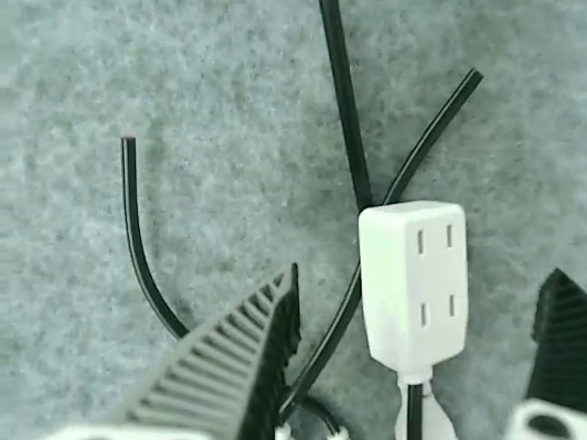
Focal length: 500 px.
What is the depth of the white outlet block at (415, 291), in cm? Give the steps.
Real size ~ 2.9 cm
Opposite edges: (362, 295), (466, 289)
Apparent size = sqrt((466 - 362)**2 + (295 - 289)**2) = 104 px
Depth = focal length * real size / apparent size = 500 * 2.9 / 104 = 13.9 cm
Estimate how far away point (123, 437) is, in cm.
7.2
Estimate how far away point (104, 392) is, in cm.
15.2
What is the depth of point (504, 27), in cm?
15.4
